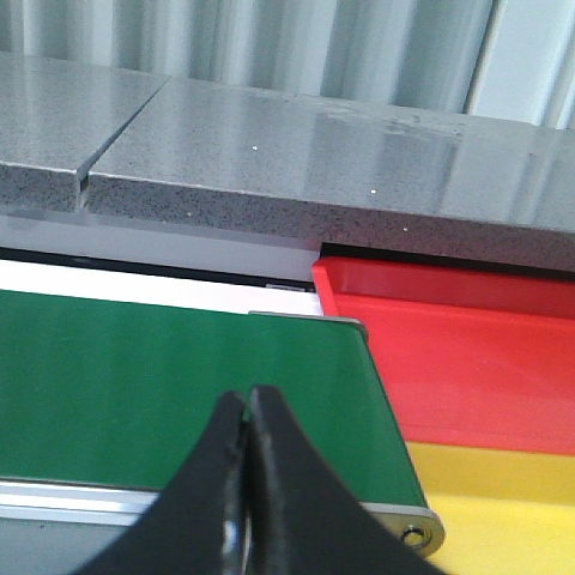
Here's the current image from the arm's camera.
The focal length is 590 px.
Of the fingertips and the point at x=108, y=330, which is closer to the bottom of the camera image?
The fingertips

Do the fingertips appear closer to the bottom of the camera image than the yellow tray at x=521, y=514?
No

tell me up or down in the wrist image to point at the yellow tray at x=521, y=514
Down

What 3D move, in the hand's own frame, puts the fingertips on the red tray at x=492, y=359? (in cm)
20.2 cm right, 17.1 cm down and 34.4 cm forward

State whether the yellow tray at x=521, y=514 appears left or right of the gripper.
Right

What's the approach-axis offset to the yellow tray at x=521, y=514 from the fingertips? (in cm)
Approx. 17.6 cm

